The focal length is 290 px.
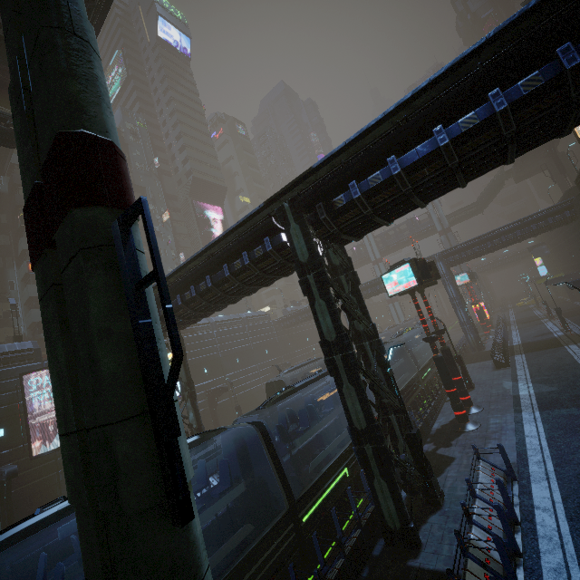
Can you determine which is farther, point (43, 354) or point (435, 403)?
point (43, 354)

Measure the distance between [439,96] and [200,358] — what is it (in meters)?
35.0

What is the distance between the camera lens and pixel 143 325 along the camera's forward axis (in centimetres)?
328

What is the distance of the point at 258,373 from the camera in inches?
1679

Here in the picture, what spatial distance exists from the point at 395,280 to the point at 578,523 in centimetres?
1165

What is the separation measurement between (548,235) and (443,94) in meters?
52.0

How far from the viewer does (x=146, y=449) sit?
3.05 meters

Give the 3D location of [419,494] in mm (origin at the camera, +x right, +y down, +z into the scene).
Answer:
(4895, 7746, 10992)

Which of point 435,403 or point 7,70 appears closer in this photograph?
point 435,403

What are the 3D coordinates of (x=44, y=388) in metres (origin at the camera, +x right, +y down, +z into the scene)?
(-20.42, 8.19, 24.16)

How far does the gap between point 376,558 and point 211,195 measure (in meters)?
65.3

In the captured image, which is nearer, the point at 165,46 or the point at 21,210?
the point at 21,210

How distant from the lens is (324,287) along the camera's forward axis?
10.2 m

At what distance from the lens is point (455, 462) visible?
12555mm

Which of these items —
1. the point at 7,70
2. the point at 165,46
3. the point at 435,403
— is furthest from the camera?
the point at 165,46

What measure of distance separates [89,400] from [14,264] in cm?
4538

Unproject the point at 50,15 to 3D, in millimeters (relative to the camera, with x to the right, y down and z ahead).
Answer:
(-3406, -3896, 4121)

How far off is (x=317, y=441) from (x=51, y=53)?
51.0 feet

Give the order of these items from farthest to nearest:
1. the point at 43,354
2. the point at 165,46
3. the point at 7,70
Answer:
1. the point at 165,46
2. the point at 43,354
3. the point at 7,70

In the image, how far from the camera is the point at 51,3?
4180 millimetres

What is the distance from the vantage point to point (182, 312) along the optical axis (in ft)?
52.2

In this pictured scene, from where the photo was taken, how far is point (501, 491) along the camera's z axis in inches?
337

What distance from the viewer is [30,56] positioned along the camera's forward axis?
436cm
